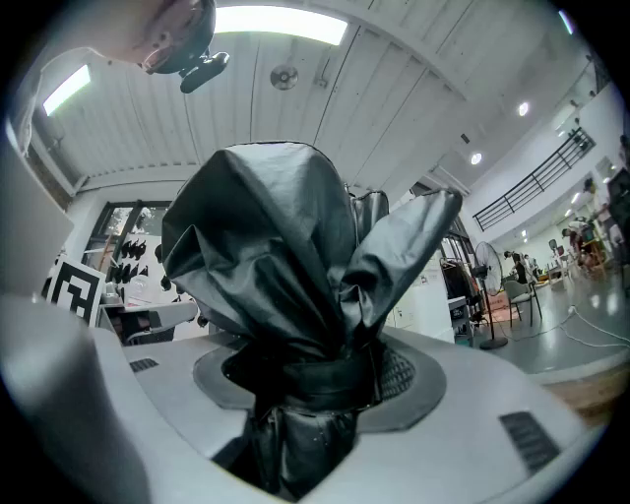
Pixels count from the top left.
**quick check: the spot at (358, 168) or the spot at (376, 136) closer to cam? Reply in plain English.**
The spot at (376, 136) sits closer.

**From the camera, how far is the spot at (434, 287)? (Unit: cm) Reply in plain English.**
133 centimetres.

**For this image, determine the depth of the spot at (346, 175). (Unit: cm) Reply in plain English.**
201 centimetres, roughly.

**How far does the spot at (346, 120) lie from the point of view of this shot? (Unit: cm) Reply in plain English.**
It's roughly 128 centimetres from the lens.

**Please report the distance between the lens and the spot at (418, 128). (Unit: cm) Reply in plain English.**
Looks like 126 centimetres.

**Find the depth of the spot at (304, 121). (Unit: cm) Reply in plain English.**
128 centimetres or so.

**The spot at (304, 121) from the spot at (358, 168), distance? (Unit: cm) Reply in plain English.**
Approximately 97 centimetres.

